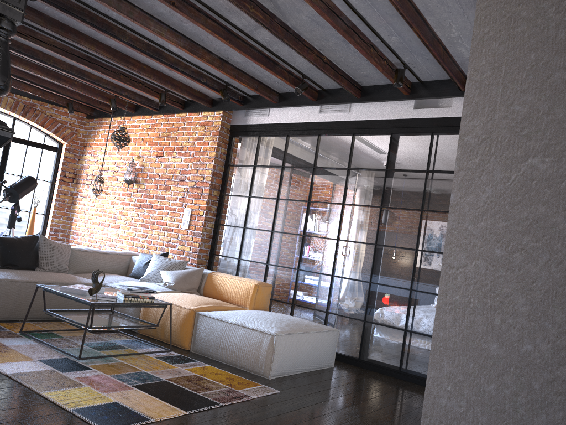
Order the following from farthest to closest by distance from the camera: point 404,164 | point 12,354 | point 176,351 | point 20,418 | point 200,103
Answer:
1. point 200,103
2. point 404,164
3. point 176,351
4. point 12,354
5. point 20,418

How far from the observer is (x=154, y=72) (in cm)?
536

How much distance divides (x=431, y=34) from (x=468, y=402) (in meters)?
3.42

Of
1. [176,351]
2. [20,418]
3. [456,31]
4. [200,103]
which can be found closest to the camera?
[20,418]

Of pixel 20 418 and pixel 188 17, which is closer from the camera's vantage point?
pixel 20 418

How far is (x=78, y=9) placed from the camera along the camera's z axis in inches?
160

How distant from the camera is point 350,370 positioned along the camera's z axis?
4503mm

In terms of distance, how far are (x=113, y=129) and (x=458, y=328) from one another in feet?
24.4

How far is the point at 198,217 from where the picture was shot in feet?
19.7

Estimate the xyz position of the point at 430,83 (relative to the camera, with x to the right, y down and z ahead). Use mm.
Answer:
(1351, -1204, 4480)

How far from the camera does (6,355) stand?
325 cm

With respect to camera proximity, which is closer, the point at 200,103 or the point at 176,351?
the point at 176,351

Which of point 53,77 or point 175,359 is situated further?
point 53,77

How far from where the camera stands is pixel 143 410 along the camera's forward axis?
8.69 ft

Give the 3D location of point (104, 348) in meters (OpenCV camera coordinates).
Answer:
(-1.39, 1.04, 3.83)

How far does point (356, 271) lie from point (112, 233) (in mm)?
3788

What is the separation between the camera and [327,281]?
5071mm

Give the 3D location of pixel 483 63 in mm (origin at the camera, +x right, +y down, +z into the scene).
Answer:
(265, -201, 647)

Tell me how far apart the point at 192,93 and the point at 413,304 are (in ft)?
11.4

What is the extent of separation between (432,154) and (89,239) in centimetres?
510

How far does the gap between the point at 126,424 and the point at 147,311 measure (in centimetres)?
220

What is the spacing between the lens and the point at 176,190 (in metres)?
6.32

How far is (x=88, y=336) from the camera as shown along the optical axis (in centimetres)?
417
